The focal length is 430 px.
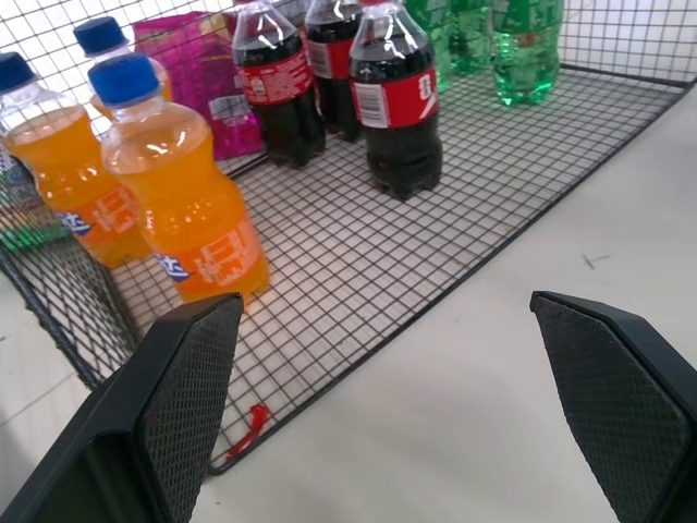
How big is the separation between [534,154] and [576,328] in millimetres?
312

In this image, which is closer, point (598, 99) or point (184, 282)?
point (184, 282)

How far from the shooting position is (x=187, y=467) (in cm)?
7.1

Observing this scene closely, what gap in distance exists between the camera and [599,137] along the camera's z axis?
35.3 centimetres

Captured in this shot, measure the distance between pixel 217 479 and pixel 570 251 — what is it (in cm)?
24.1

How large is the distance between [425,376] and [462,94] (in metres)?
0.35

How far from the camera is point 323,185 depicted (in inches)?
14.96

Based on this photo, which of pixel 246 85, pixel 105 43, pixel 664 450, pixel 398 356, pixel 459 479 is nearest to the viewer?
pixel 664 450

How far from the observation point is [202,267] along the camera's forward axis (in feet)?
0.84

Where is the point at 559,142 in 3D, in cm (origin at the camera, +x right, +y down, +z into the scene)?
(18.2, -10.6, 36.3)

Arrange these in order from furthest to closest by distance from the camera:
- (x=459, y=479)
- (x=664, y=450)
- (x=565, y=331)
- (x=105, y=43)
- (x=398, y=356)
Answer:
(x=105, y=43)
(x=398, y=356)
(x=459, y=479)
(x=565, y=331)
(x=664, y=450)

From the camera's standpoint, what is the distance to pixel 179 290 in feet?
0.91

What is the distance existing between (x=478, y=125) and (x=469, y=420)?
0.985 feet

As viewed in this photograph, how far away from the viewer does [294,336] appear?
0.26 meters

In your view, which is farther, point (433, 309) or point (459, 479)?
point (433, 309)

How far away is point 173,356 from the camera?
0.07m

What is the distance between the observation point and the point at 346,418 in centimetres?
21.4

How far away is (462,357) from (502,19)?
1.023 ft

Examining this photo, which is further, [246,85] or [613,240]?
[246,85]

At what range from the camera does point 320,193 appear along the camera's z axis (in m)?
0.37

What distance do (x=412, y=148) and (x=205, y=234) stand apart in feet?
0.53

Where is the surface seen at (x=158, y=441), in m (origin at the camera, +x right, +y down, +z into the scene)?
(-0.028, 0.026, 0.062)

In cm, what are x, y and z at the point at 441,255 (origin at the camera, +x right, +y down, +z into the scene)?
(6.3, -0.6, 28.7)
